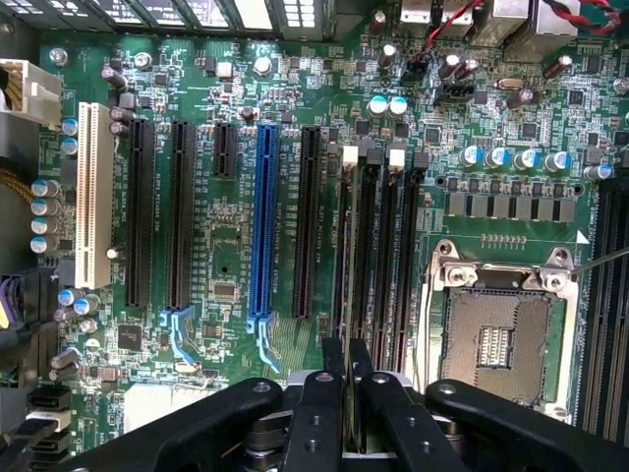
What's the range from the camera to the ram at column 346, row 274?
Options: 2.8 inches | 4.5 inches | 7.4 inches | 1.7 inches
7.4 inches
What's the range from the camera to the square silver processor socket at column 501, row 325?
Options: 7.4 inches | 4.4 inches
7.4 inches
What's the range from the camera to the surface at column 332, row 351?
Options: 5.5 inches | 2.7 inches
5.5 inches
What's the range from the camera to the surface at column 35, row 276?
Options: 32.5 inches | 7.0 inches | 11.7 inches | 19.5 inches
7.0 inches
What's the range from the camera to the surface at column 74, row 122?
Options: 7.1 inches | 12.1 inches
7.1 inches
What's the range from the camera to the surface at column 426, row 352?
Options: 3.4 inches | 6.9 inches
6.9 inches
